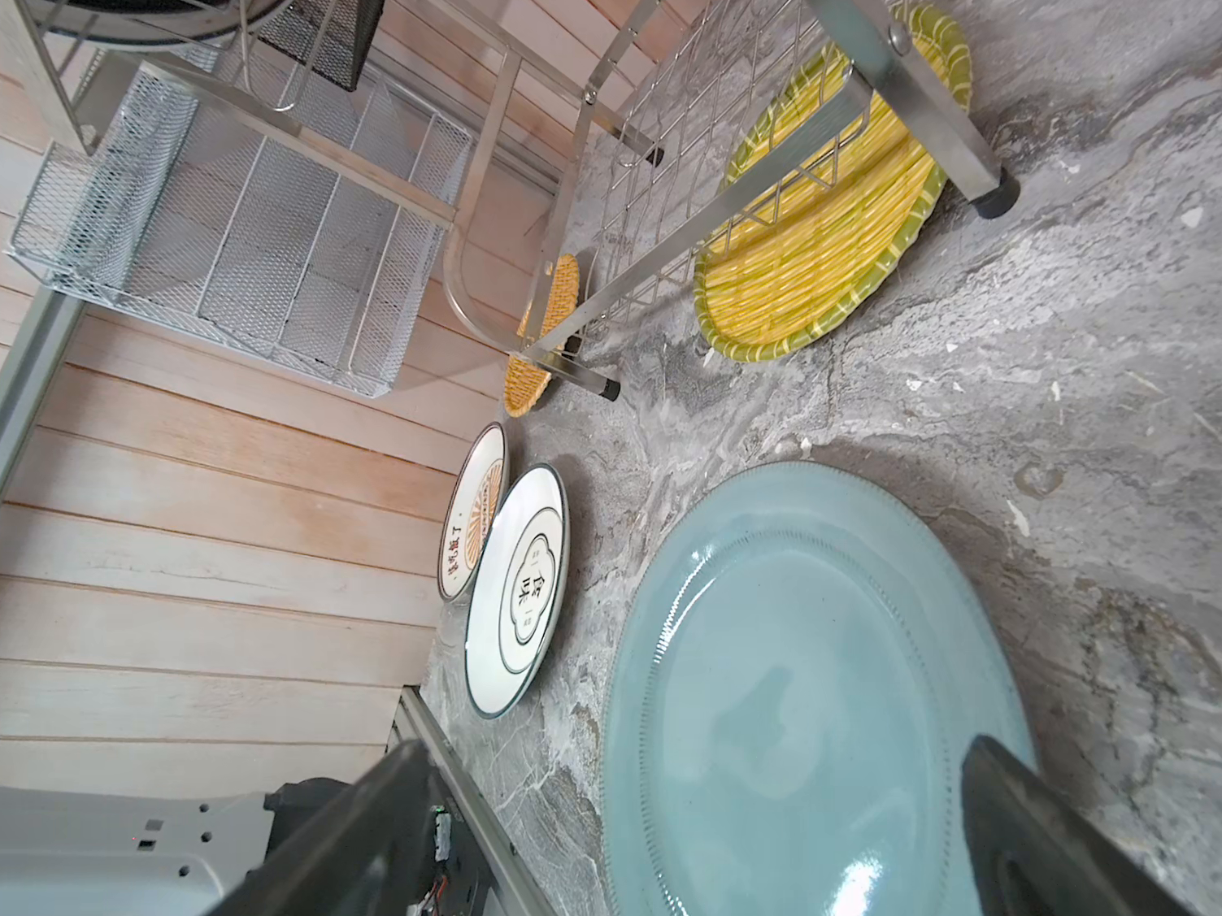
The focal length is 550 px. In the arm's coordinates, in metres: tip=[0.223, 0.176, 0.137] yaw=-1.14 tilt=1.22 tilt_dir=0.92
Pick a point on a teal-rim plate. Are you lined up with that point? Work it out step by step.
Teal-rim plate: pixel (809, 675)
Spot straight below the gripper: (1018, 772)
Offset right in the picture: about -0.070 m
Offset up in the picture: about 0.033 m
Picture right, in the arm's axes = (cos(yaw), sin(yaw)) = (cos(-1.14), sin(-1.14)) = (0.418, -0.909)
Picture up, in the arm's axes = (-sin(yaw), cos(yaw)) = (0.909, 0.418)
Move = offset right * picture right + offset up * picture up = -0.070 * (0.418, -0.909) + 0.033 * (0.909, 0.418) = (0.001, 0.077) m
New position = tip + move = (0.223, 0.176) + (0.001, 0.077) = (0.224, 0.253) m
Distance to move = sqrt(0.001^2 + 0.077^2) = 0.077 m
Lined up (within 0.02 m)? 0.077 >= 0.02, so no
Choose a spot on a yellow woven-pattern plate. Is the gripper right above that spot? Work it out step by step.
Yellow woven-pattern plate: pixel (776, 286)
Spot straight below the gripper: (1018, 772)
Offset right in the picture: about -0.058 m
Offset up in the picture: about 0.224 m
Picture right, in the arm's axes = (cos(yaw), sin(yaw)) = (cos(-1.14), sin(-1.14)) = (0.418, -0.909)
Picture up, in the arm's axes = (-sin(yaw), cos(yaw)) = (0.909, 0.418)
Move = offset right * picture right + offset up * picture up = -0.058 * (0.418, -0.909) + 0.224 * (0.909, 0.418) = (0.179, 0.146) m
New position = tip + move = (0.223, 0.176) + (0.179, 0.146) = (0.402, 0.322) m
Distance to move = sqrt(0.179^2 + 0.146^2) = 0.231 m
Lined up (within 0.02 m)? 0.231 >= 0.02, so no
